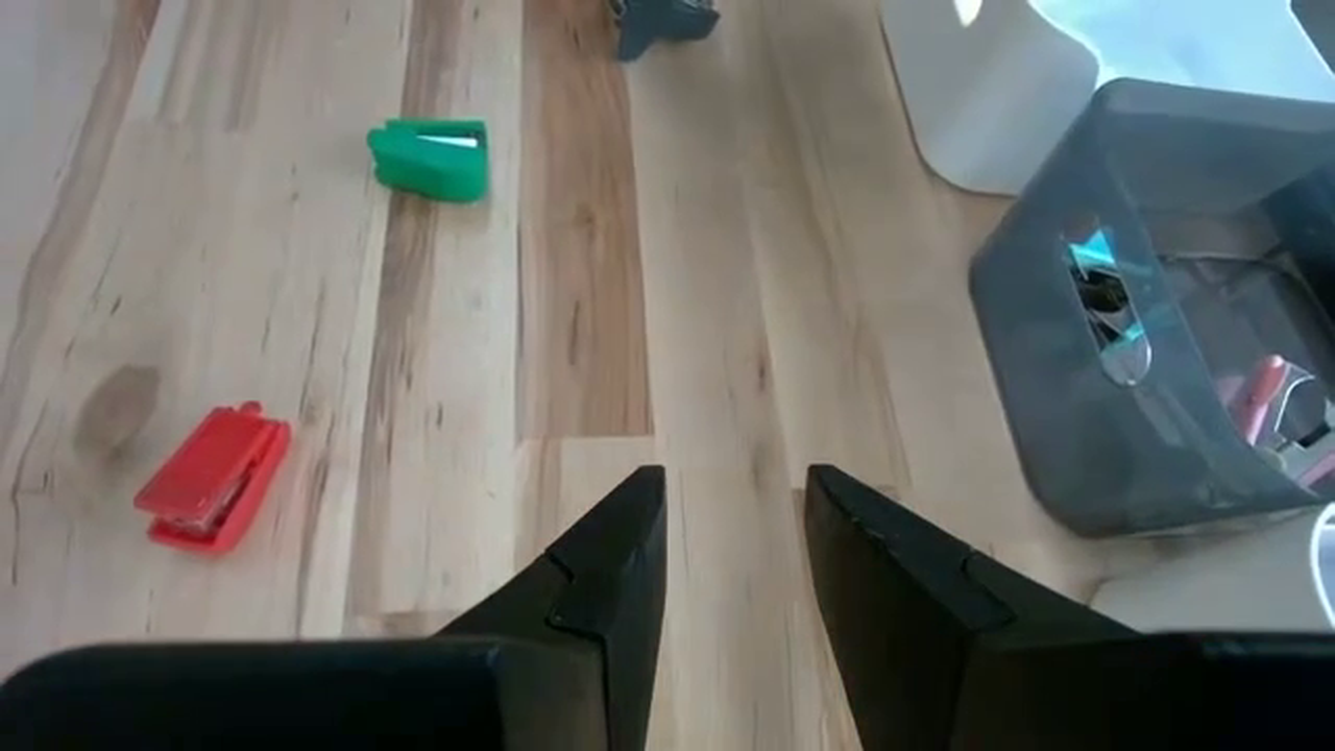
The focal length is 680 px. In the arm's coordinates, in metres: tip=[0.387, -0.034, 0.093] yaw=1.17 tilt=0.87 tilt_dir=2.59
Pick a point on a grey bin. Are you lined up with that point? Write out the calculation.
Grey bin: pixel (1152, 274)
Where the gripper would land if lowered straight down: (658, 603)
Error right in the picture ≈ 0.126 m
Error up in the picture ≈ 0.077 m
Picture right, in the arm's axes = (cos(yaw), sin(yaw)) = (cos(1.17), sin(1.17)) = (0.390, 0.921)
Picture up, in the arm's axes = (-sin(yaw), cos(yaw)) = (-0.921, 0.390)
Move = error right × picture right + error up × picture up = 0.126 × (0.390, 0.921) + 0.077 × (-0.921, 0.390) = (-0.022, 0.146) m
Goal = tip + move = (0.387, -0.034) + (-0.022, 0.146) = (0.365, 0.112) m
Distance to move = √((-0.022)² + 0.146²) = 0.148 m
Lined up (within 0.02 m)? 0.148 ≥ 0.02, so no
